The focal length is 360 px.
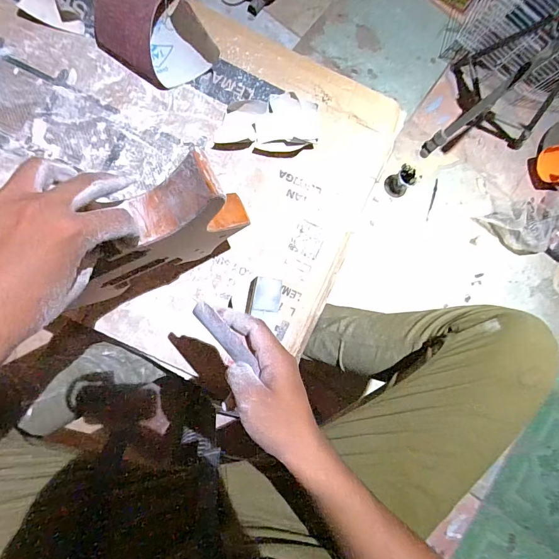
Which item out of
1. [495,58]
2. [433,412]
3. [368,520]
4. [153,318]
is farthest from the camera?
[495,58]

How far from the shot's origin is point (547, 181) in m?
1.074

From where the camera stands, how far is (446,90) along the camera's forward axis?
3.661 feet

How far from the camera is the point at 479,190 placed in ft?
3.628

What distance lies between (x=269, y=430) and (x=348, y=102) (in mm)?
516

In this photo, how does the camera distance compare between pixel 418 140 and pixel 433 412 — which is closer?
pixel 433 412

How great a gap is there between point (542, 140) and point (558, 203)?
224 millimetres

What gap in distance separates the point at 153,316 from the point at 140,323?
0.020 metres

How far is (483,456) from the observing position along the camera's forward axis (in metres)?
0.419

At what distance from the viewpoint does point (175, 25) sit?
21.60 inches

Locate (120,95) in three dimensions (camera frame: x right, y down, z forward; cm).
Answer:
(-24.8, -28.6, 56.4)

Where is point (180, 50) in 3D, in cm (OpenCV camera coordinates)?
(-15.3, -35.6, 56.3)

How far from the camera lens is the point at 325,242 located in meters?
0.573

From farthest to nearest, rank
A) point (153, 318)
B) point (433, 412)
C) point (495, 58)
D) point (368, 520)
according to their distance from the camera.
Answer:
point (495, 58)
point (153, 318)
point (433, 412)
point (368, 520)

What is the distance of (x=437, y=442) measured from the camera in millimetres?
414

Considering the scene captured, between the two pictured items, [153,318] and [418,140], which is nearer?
[153,318]

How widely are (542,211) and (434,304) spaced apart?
14.99 inches

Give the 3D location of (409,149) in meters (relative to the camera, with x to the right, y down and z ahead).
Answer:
(0.387, -0.387, 1.078)

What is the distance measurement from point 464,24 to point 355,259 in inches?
29.69

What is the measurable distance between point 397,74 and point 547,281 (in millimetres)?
776

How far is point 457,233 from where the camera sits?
3.562 feet

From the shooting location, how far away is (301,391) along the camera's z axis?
328 millimetres

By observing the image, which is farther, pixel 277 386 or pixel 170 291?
pixel 170 291
